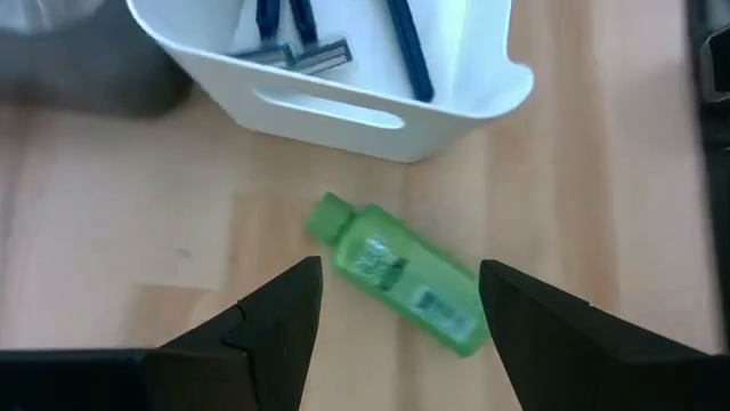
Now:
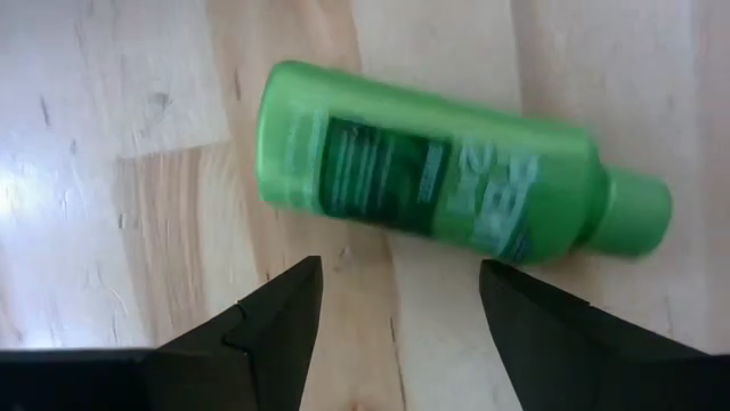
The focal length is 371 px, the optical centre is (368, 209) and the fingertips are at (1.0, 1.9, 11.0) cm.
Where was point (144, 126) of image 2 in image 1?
[167, 265]
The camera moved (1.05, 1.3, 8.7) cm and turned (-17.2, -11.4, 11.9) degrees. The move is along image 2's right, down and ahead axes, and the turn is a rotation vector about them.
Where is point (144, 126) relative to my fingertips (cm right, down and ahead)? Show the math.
Match in image 1: (167, 265)
Lens distortion: small
With the camera's turn undone = (167, 265) rotated by (17.2, 11.4, -11.9) degrees = (259, 183)
Parallax in x = 259 - 144 = 115 px
Pixels from centre = 259 - 368 = -109 px
Depth = (focal length * move right - pixels from centre * move ahead) / parallax = (371 * 1.05 - (-109) * 8.7) / 115 = (389.55 - (-948.3)) / 115 = 1337.85 / 115 = 11.6 cm
Right of the camera = (x - centre x) * depth / focal length = (144 - 368) * 11.6 / 371 = -7.0 cm
Down from the camera = (y - centre y) * depth / focal length = (126 - 209) * 11.6 / 371 = -2.6 cm
Offset = (right, down, depth) - fingertips = (-7.0, -2.6, 11.6) - (1.0, 1.9, 11.0) = (-8.0, -4.5, 0.6) cm
Between the fingers? no
